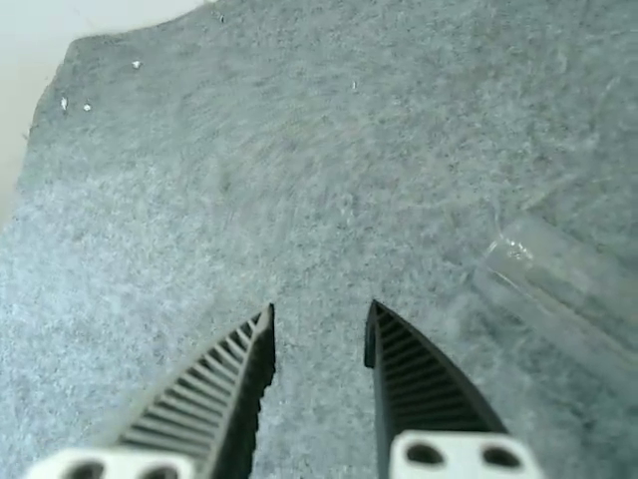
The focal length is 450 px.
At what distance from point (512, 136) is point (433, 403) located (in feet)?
0.683

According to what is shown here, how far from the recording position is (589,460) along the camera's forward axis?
18.7cm

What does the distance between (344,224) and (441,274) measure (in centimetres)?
6.8

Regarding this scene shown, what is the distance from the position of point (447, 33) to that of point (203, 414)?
29.7 centimetres

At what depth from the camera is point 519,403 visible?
20.4cm

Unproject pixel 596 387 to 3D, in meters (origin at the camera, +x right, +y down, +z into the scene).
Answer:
(0.121, 0.062, 0.195)

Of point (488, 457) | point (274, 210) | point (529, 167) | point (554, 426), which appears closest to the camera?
point (488, 457)

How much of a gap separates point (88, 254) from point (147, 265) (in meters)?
0.069

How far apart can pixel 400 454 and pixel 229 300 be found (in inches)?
9.08

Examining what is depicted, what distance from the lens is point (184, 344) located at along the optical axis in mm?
293

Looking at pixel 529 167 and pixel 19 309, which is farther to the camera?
pixel 19 309

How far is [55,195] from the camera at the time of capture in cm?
42.1

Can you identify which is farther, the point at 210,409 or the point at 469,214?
the point at 469,214

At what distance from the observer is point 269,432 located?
0.812 feet

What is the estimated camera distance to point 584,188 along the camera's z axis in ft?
0.749

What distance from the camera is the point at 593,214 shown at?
0.222 metres

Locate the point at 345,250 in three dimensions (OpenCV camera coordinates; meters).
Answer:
(0.017, 0.005, 0.271)

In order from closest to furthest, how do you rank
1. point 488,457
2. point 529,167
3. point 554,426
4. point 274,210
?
1. point 488,457
2. point 554,426
3. point 529,167
4. point 274,210

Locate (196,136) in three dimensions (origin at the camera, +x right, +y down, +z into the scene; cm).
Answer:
(-9.9, -8.7, 36.9)

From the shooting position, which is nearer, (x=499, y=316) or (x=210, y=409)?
(x=210, y=409)

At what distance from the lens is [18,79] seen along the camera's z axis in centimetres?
56.2

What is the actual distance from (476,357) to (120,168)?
1.080ft

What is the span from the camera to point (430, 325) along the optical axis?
0.765ft
